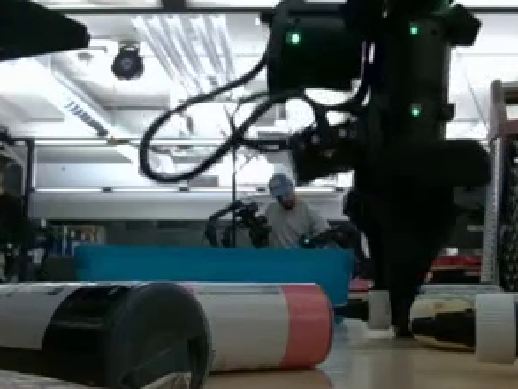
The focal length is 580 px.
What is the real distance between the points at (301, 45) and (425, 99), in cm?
9.6
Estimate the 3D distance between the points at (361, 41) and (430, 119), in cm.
7.7
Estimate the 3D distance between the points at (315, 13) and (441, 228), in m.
0.19
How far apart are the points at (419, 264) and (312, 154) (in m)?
0.10
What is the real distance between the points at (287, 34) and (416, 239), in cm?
17.3
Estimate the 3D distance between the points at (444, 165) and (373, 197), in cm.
5.2
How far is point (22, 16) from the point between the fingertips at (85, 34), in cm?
4.9
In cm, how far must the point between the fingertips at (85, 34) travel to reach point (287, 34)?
14.9
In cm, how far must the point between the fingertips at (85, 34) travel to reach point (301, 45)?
15.9
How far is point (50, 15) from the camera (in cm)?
39.0
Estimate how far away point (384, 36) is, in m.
0.41
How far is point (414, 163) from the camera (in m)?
0.32
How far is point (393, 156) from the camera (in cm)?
32.3
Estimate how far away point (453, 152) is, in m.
0.32
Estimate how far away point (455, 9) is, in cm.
41.4
